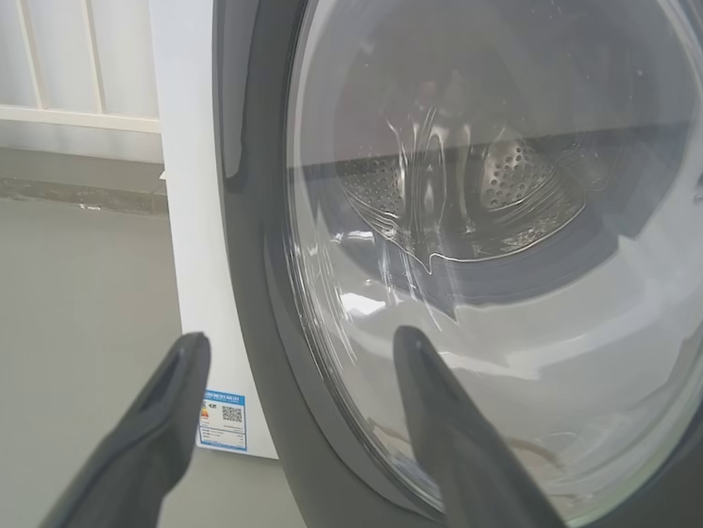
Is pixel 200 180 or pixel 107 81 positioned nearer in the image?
pixel 200 180

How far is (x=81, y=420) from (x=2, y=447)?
0.098m

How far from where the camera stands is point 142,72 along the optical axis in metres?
1.037

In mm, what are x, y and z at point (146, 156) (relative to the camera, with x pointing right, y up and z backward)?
(-546, 283, -1191)

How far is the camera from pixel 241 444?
0.586m

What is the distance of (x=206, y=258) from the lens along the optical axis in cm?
45.3

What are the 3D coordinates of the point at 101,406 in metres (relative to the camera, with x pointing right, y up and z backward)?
(-0.359, -0.206, -0.637)

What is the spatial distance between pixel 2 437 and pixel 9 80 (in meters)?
0.912

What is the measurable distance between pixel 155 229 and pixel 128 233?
0.196ft

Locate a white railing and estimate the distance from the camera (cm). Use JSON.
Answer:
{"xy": [21, 113], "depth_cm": 108.2}

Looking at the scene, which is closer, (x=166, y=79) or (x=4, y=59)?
(x=166, y=79)

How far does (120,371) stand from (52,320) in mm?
187

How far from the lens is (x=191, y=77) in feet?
1.221

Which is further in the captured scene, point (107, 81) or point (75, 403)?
point (107, 81)

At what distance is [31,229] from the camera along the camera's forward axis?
996mm

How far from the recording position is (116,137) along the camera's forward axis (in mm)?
1165

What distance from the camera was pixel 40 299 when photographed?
0.801 meters

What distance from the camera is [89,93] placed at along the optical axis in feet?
3.497
